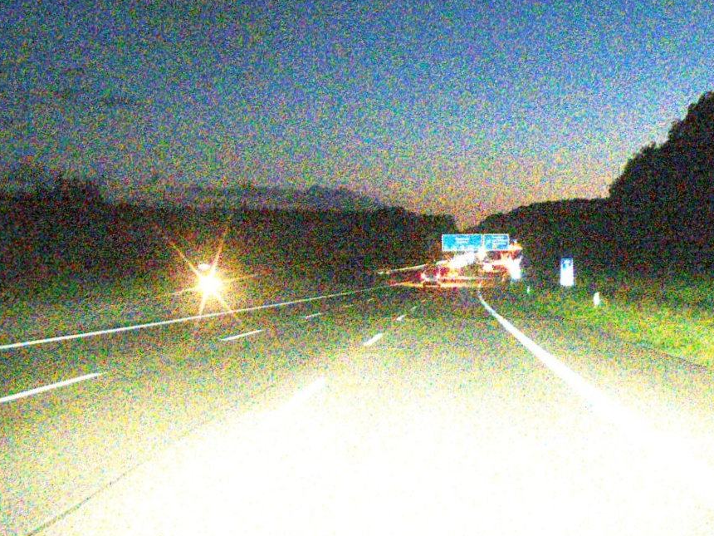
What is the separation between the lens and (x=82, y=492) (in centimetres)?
982

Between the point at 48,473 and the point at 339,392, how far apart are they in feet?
26.6

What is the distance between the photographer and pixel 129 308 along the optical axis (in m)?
43.8

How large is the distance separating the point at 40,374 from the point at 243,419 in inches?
299

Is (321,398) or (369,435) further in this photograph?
(321,398)

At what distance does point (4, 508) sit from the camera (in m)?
9.11

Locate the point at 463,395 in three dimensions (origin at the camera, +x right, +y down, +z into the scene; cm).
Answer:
(149, 169, 1865)

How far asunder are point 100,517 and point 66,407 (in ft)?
24.5

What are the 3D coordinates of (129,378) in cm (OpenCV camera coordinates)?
(-347, 162, 2097)

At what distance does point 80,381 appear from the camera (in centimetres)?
2014

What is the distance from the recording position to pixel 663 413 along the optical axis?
16.1 meters

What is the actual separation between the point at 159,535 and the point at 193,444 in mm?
4606

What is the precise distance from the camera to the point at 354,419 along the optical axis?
15253 millimetres

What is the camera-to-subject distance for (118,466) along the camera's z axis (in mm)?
11226

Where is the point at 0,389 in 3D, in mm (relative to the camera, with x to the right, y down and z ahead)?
(-4811, 1570, 18641)

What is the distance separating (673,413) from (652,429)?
1.85 meters

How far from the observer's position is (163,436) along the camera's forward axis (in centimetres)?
1339

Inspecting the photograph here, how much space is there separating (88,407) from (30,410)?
0.69 metres

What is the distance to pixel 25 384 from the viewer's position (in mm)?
19746
